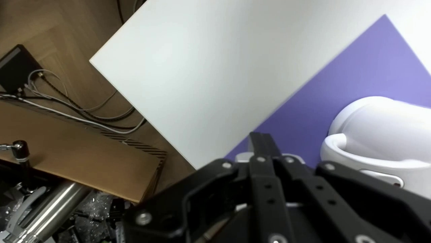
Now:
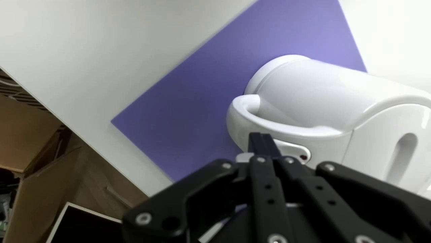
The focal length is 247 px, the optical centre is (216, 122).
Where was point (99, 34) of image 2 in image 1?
[215, 96]
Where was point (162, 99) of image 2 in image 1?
hidden
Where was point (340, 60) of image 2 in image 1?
[422, 97]
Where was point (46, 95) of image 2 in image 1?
[178, 141]
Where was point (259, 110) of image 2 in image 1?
[346, 147]
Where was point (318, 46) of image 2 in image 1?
[397, 86]
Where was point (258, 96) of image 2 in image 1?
[343, 134]
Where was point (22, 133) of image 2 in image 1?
[135, 170]
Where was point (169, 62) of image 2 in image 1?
[265, 111]
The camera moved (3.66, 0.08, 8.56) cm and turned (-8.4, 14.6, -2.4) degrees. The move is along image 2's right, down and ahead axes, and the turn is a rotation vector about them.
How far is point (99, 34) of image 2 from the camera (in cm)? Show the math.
Same point in image 1: (215, 96)
Lens distortion: small
Corrected for the turn = (215, 96) rotated by (8.4, -14.6, 2.4) degrees = (152, 55)
Parallax in x = 152 - 99 = 53 px
Pixels from centre = 152 - 216 = -64 px
Depth = (focal length * move right - pixels from centre * move ahead) / parallax = (247 * 3.66 - (-64) * 8.56) / 53 = (904.02 - (-547.84)) / 53 = 1451.86 / 53 = 27.4 cm
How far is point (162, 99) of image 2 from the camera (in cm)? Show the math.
Same point in image 1: hidden, so can't triangulate
Estimated depth ≈ 32.1 cm
